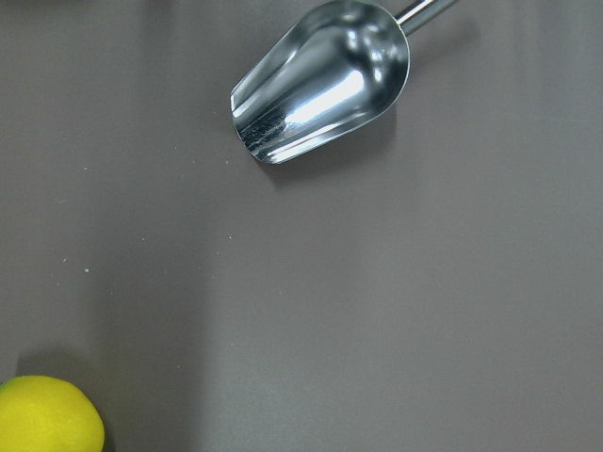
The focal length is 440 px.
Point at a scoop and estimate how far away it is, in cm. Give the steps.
Pixel: (325, 85)
Endpoints: (299, 20), (384, 110)
Span in pixels = √((384 − 299)² + (110 − 20)²) = 124 px
Actual span ≈ 9.6 cm
Distance = focal length × actual span / span in pixels = 440 × 9.6 / 124 = 34.1 cm
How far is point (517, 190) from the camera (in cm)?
37.3
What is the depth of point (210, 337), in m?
0.356
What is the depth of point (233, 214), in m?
0.361
